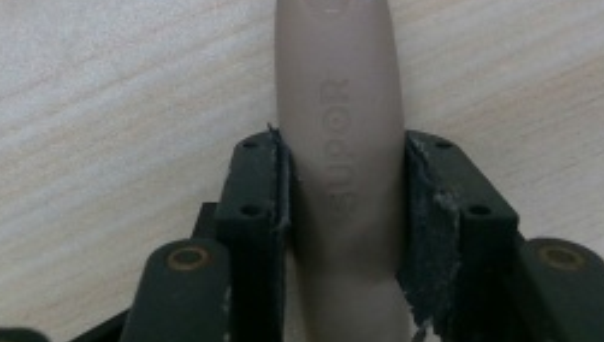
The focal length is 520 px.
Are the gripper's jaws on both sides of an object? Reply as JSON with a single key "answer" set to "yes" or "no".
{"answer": "yes"}

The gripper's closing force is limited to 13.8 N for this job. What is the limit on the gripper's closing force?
13.8 N

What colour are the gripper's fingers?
Black

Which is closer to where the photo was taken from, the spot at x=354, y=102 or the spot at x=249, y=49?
The spot at x=354, y=102

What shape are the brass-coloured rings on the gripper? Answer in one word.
Round

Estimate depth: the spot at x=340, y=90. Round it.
9 centimeters

